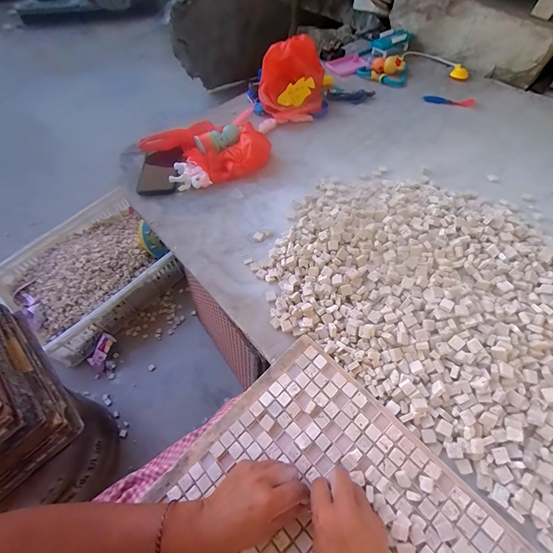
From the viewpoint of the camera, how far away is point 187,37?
1.20 metres

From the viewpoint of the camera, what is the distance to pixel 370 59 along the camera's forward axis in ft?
2.95

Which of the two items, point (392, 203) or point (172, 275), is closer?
point (392, 203)

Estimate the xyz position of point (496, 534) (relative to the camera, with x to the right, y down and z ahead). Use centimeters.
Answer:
(22.7, 26.6, 32.1)

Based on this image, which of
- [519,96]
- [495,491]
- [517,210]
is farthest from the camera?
[519,96]

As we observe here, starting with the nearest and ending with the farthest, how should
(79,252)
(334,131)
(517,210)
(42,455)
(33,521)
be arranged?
(33,521) < (42,455) < (517,210) < (334,131) < (79,252)

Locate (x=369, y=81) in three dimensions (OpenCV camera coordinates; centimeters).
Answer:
(25.9, -53.9, 86.2)

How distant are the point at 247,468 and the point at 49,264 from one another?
3.283 feet

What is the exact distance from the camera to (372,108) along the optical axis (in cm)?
80.0

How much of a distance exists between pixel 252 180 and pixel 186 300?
1.946 feet

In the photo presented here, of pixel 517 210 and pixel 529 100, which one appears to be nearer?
pixel 517 210

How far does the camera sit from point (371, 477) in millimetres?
361

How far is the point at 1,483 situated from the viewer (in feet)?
1.51

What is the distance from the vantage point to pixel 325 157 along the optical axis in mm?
699

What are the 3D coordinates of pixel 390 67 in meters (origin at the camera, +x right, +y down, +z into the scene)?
(0.322, -0.592, 0.883)

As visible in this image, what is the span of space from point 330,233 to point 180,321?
724 millimetres

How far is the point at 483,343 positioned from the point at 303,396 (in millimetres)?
245

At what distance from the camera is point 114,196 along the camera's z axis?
1.10 meters

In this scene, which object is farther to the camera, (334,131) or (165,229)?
(334,131)

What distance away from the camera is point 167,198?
65.7 centimetres

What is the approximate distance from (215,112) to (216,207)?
36.8 cm

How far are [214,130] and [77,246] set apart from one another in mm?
660

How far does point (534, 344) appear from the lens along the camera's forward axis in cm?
39.9
